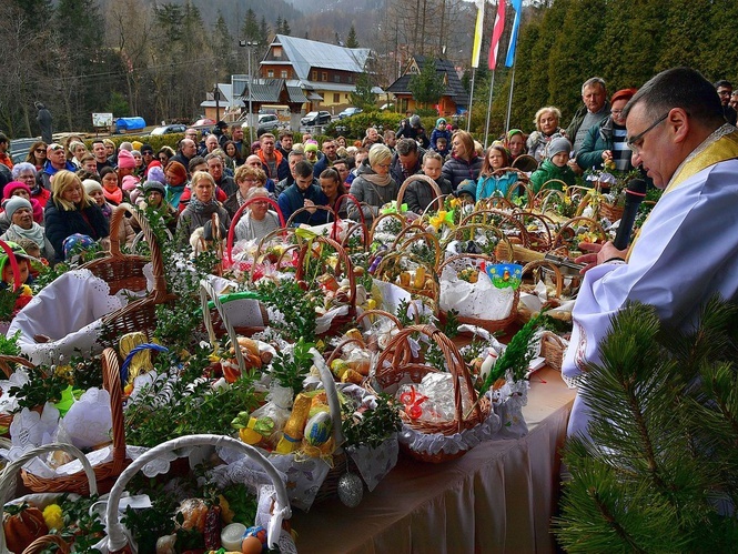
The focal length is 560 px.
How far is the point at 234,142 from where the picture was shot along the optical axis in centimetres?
997

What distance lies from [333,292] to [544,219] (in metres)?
1.86

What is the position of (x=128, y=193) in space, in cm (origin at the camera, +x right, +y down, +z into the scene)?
(-288, -100, 680)

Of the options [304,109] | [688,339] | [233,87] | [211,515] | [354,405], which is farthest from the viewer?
[304,109]

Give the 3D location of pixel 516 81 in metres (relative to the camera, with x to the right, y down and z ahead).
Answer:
(4.05, -5.36, 15.37)

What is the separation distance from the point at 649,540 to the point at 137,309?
2.18m

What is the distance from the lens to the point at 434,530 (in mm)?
1819

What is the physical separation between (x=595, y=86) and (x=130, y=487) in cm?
621

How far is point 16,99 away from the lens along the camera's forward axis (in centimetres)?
2144

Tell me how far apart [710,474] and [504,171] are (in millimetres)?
5068

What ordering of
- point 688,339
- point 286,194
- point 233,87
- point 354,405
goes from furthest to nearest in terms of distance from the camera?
point 233,87
point 286,194
point 354,405
point 688,339

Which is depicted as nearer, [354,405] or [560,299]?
[354,405]

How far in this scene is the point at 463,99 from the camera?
30.2 metres

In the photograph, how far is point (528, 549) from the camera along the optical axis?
2245 millimetres

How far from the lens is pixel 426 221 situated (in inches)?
170

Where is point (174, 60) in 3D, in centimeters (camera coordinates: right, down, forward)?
(-1295, -1445, 3787)

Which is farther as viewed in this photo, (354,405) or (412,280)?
(412,280)

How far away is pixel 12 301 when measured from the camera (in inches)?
105

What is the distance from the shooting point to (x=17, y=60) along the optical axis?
21010mm

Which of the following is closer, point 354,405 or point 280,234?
point 354,405

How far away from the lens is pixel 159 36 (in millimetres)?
39942

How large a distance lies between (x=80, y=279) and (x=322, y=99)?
161 feet

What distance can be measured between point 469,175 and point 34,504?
564 cm
